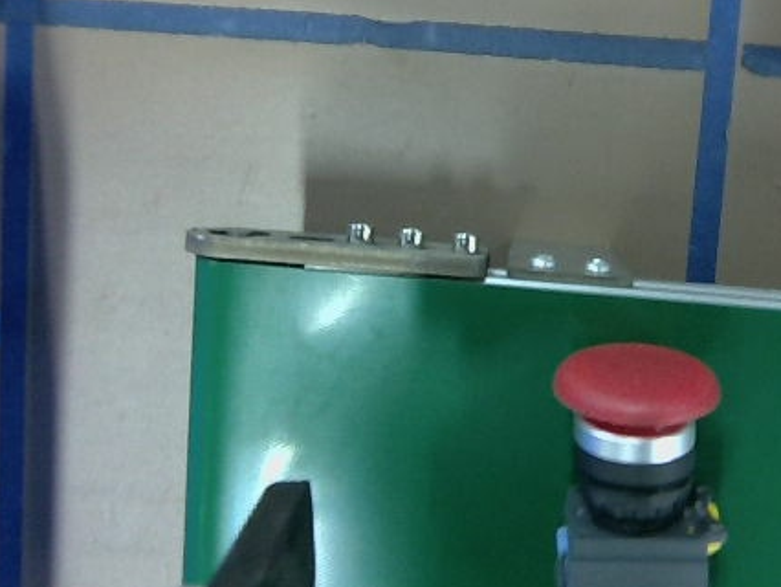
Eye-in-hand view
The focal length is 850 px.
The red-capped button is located 6.4 cm from the end effector's fingertips.
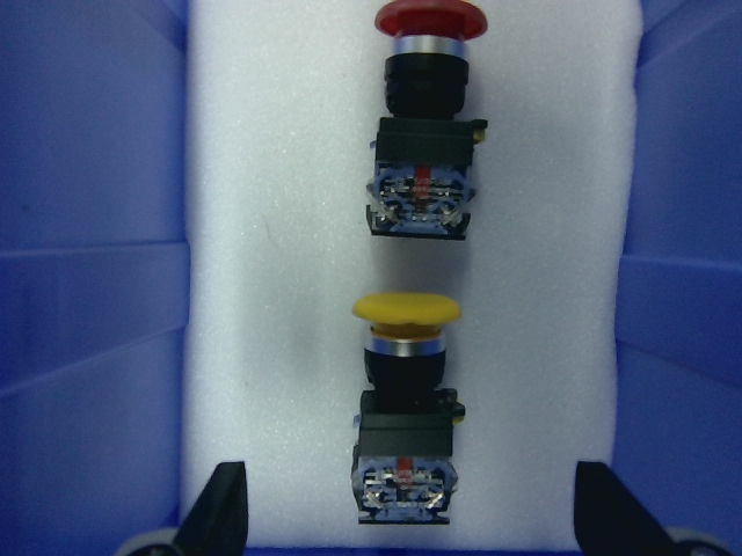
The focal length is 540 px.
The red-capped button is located 14.4 cm from the end effector's fingertips.
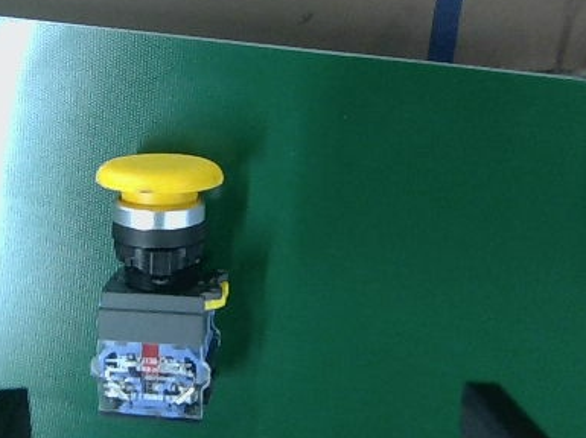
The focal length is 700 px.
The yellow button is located 7.3 cm from the end effector's fingertips.
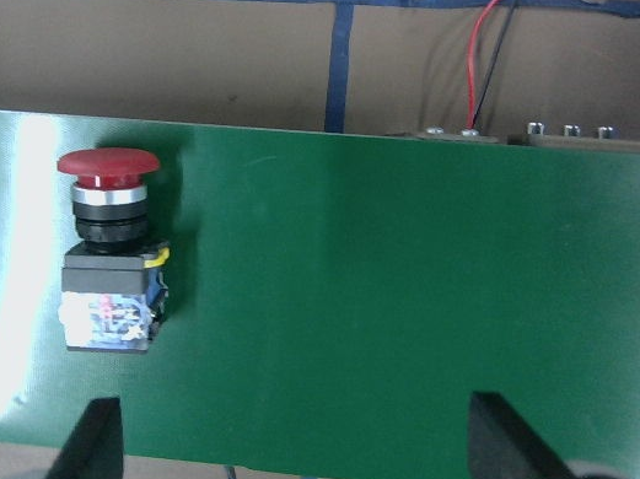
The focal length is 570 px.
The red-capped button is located 11.5 cm from the end effector's fingertips.
